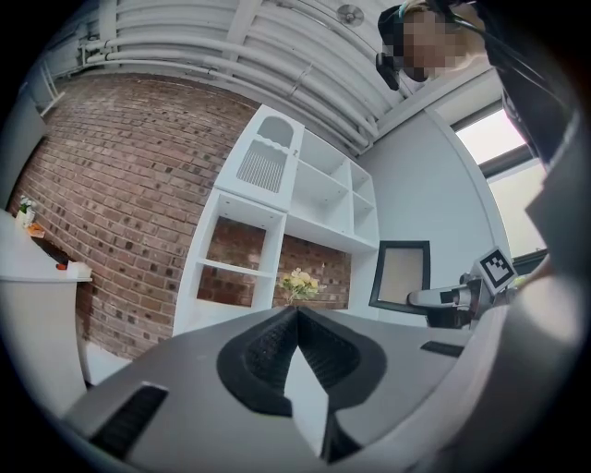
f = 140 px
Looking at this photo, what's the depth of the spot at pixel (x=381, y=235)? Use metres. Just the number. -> 1.154
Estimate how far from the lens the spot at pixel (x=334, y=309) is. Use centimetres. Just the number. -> 94.0
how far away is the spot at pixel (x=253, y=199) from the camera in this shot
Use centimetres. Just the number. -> 48.4
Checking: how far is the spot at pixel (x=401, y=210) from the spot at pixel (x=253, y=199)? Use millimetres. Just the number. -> 1218
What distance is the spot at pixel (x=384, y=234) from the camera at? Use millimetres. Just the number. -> 1134
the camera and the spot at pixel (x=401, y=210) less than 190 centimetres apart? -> yes
